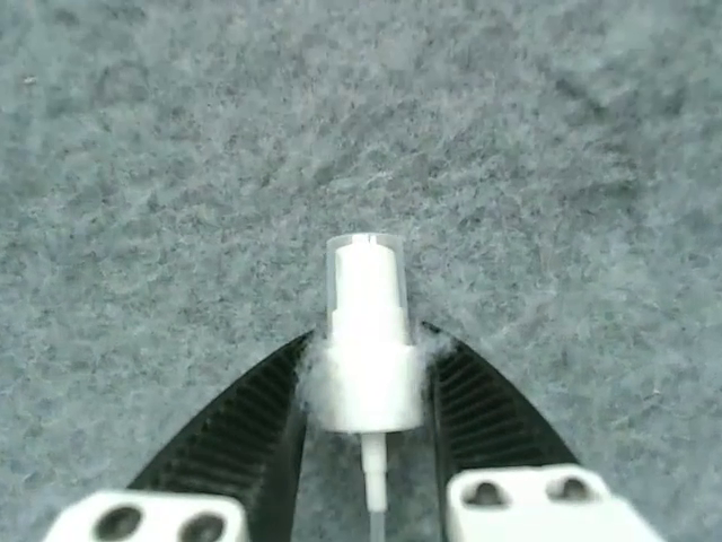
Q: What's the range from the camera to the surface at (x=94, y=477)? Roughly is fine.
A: The depth of the surface at (x=94, y=477) is 0.13 metres.
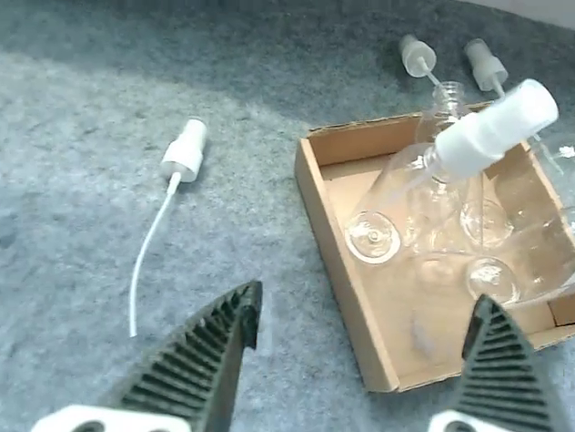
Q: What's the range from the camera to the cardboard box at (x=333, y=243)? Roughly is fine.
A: The depth of the cardboard box at (x=333, y=243) is 0.24 metres.
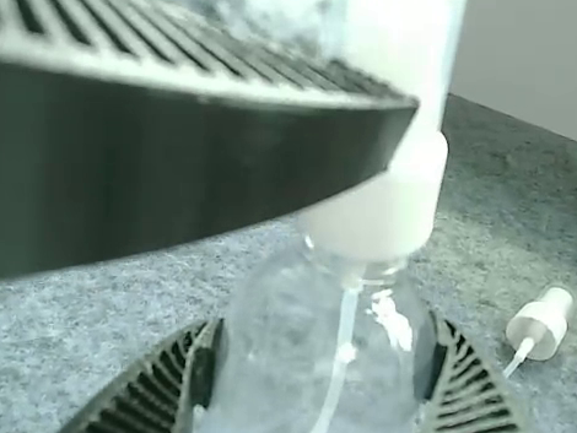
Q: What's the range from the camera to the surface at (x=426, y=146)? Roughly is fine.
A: The depth of the surface at (x=426, y=146) is 0.09 metres.
